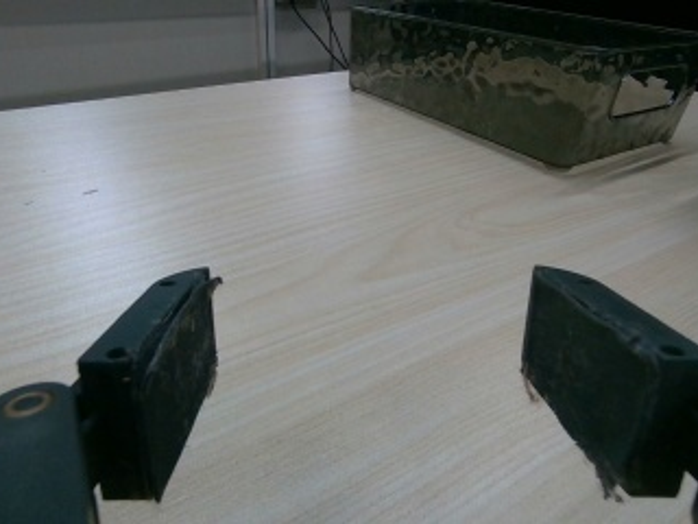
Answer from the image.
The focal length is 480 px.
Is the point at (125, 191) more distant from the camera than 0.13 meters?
Yes
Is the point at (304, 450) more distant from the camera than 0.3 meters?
No
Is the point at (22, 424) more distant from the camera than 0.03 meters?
Yes
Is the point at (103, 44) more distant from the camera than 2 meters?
No
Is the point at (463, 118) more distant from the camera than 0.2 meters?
Yes
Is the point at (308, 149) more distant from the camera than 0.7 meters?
No
